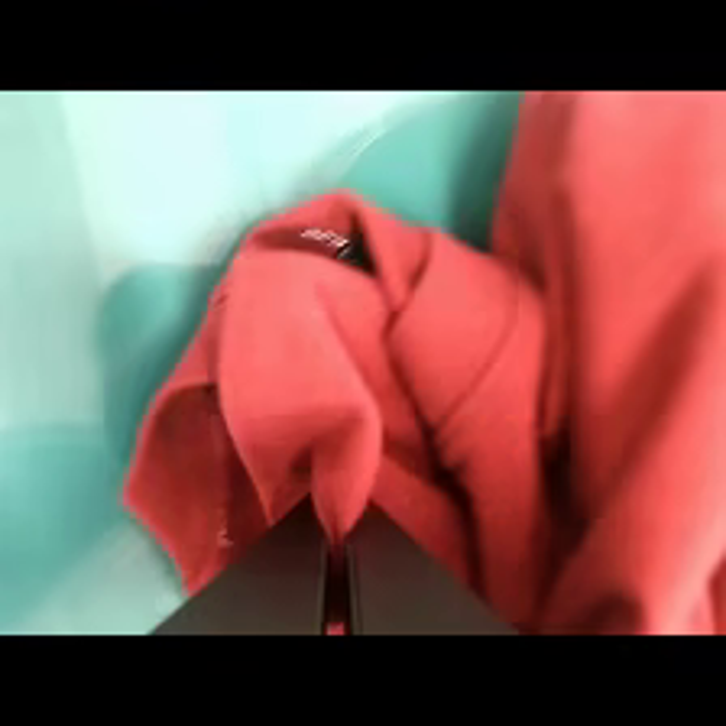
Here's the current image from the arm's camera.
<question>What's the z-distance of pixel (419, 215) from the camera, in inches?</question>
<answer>I'd estimate 8 inches.</answer>
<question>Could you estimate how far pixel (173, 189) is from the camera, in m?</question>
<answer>Its depth is about 0.17 metres.</answer>
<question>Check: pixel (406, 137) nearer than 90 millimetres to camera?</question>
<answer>No</answer>
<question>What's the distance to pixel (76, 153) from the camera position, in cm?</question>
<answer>It's roughly 16 centimetres from the lens.</answer>
